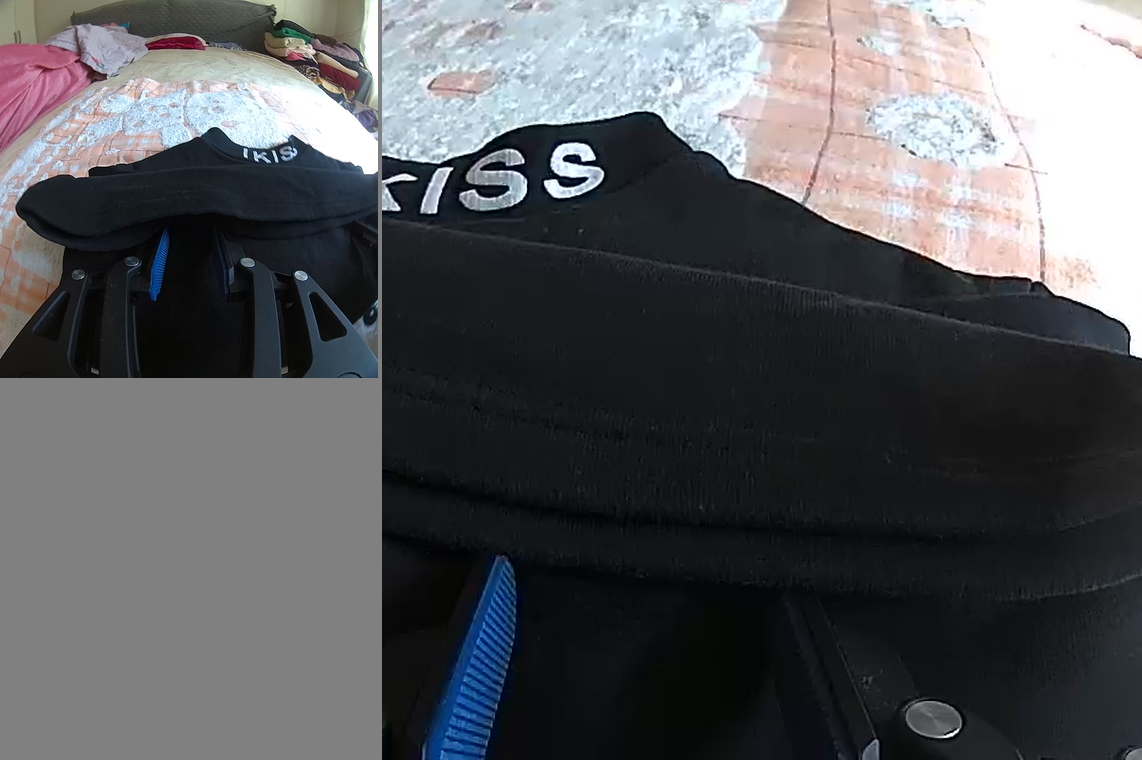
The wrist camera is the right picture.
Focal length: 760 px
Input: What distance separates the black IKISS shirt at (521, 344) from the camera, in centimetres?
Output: The black IKISS shirt at (521, 344) sits about 11.8 centimetres away.
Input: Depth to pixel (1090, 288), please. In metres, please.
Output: Close to 0.228 metres.
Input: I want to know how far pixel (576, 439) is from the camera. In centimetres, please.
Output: Maybe 11.2 centimetres.
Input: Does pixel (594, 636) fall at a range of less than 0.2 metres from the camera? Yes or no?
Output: yes
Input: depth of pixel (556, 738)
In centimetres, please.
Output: Roughly 10.1 centimetres from the viewpoint.
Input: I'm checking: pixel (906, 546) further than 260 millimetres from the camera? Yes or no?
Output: no
